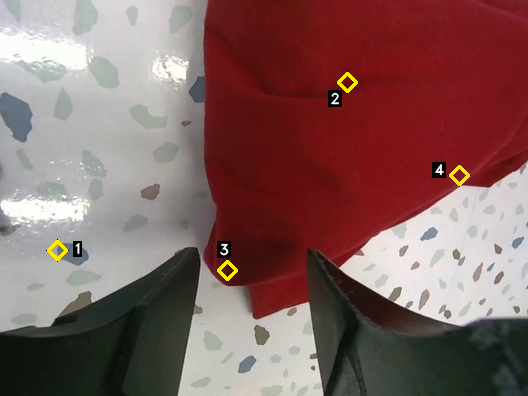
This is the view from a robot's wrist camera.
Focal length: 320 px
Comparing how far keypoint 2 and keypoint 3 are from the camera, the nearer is keypoint 2.
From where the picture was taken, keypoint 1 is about seventeen centimetres away.
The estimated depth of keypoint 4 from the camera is eighteen centimetres.
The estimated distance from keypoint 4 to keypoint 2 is nine centimetres.
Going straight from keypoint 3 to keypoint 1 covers nine centimetres.
